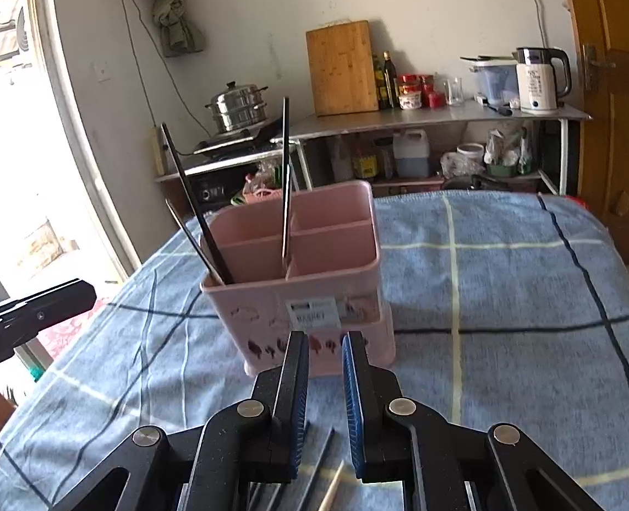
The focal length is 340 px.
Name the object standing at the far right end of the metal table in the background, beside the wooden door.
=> an electric kettle
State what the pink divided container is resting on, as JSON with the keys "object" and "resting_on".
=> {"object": "pink divided container", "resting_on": "blue tablecloth"}
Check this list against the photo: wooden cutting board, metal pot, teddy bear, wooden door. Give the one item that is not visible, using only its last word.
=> bear
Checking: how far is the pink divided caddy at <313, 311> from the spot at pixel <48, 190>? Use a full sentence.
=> Measured point to point, the pink divided caddy at <313, 311> and the spot at pixel <48, 190> are 339.2 cm apart.
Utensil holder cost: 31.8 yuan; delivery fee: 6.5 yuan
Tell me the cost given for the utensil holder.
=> 31.8 yuan
